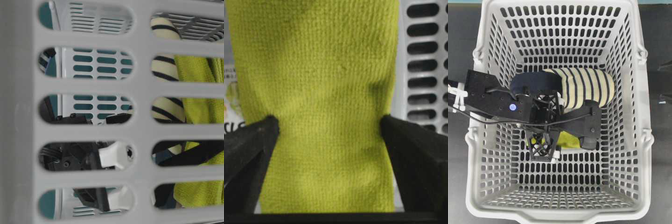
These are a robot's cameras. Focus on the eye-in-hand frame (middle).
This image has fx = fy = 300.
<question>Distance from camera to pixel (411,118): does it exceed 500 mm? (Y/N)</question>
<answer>N</answer>
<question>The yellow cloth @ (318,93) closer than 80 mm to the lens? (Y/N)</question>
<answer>N</answer>
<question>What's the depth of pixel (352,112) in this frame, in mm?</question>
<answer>Estimated at 162 mm.</answer>
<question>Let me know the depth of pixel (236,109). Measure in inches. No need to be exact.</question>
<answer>Roughly 7 in from the viewpoint.</answer>
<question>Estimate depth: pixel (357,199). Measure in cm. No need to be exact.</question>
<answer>Its depth is about 17 cm.</answer>
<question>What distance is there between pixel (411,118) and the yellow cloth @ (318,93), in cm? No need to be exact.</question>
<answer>It's about 10 cm.</answer>
